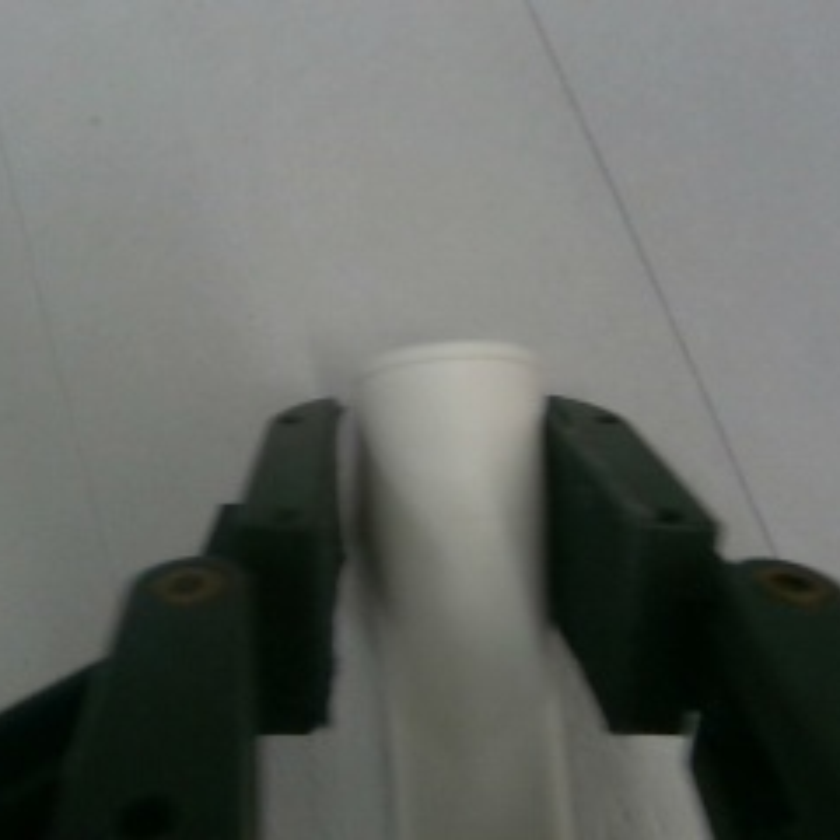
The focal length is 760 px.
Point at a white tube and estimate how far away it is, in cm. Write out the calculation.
Pixel: (449, 404)
Edge pixels: (379, 600), (540, 588)
Span in the image = √((540 - 379)² + (600 - 588)²) = 161 px
Real span ≈ 1.8 cm
Distance from the camera = focal length · real span / span in the image = 760 · 1.8 / 161 = 8.5 cm
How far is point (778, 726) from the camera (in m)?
0.055
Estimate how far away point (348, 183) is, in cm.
12.2
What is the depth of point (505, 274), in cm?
11.8
